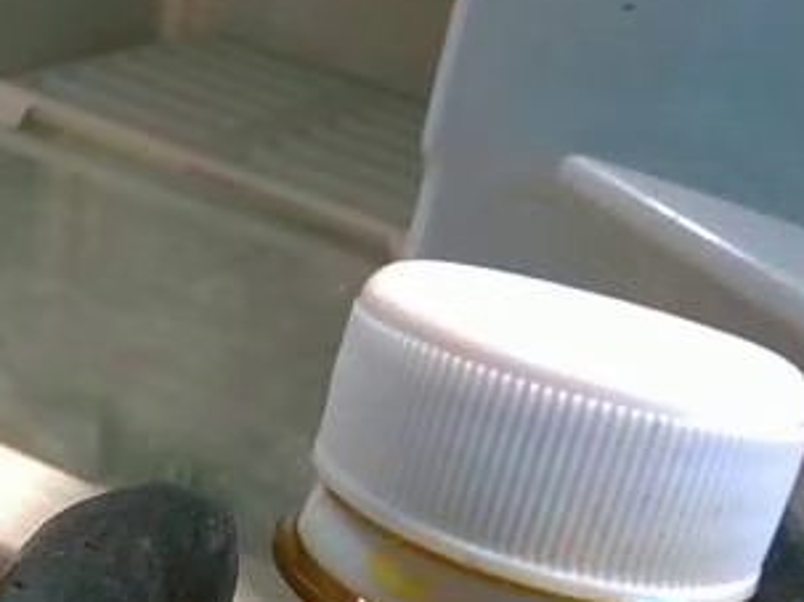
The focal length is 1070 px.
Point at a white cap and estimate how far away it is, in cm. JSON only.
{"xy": [579, 444], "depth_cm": 5.9}
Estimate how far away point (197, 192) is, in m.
0.609
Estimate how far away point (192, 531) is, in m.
0.078
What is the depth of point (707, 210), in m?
0.260
